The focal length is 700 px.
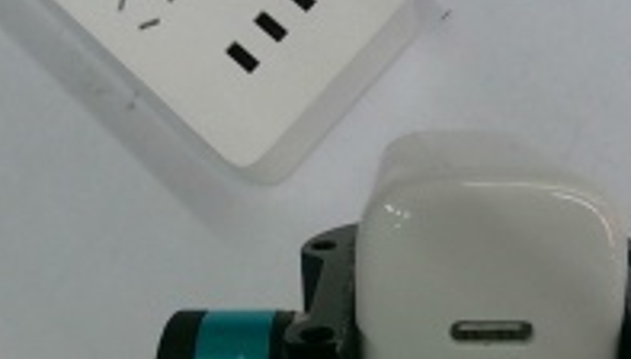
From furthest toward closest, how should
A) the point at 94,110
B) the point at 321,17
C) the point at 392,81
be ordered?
the point at 94,110 → the point at 392,81 → the point at 321,17

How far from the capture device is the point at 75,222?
0.27 metres

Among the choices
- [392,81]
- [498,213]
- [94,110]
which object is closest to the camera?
[498,213]

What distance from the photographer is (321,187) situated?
0.834 feet

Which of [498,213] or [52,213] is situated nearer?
[498,213]

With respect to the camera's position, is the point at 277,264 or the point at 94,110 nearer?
the point at 277,264

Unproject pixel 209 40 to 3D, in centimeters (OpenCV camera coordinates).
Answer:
(-3.5, -4.6, 24.3)

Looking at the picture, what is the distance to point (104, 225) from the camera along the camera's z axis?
0.27 metres

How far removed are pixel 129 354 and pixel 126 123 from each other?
0.09 m

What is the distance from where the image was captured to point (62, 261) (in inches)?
10.63

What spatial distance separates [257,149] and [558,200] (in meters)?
0.16

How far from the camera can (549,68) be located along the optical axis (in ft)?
0.81

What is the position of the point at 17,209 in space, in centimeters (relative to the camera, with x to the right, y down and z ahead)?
(-11.2, 1.2, 27.8)

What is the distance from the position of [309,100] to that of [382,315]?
155mm

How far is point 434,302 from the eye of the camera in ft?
0.27

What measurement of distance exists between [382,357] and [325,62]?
0.16m

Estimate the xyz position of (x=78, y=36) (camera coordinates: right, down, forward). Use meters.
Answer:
(-0.091, -0.055, 0.288)

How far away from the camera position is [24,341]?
0.27 metres

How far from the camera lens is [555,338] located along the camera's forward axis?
0.262 ft

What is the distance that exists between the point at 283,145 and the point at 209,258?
5.3cm

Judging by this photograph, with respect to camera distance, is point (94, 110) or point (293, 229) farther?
point (94, 110)

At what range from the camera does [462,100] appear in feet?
0.82
